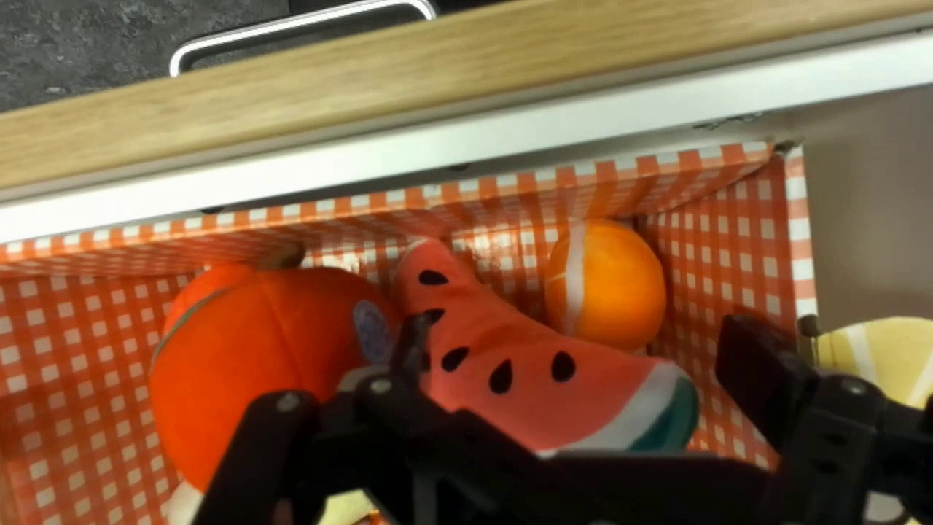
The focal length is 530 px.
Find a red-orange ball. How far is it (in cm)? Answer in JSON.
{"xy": [256, 343], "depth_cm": 15.0}
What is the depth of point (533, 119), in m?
0.140
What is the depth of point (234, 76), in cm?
12.4
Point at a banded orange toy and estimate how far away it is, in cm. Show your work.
Position in the image: (616, 284)
Edge pixels: (545, 265), (666, 299)
Apparent size = sqrt((666 - 545)^2 + (299 - 265)^2) = 126 px
Real size ≈ 4.8 cm
Depth = focal length * real size / apparent size = 530 * 4.8 / 126 = 20.2 cm
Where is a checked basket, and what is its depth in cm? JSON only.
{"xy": [729, 248], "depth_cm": 17.2}
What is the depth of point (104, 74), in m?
1.031
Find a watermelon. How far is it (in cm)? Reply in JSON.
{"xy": [533, 380], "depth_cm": 16.0}
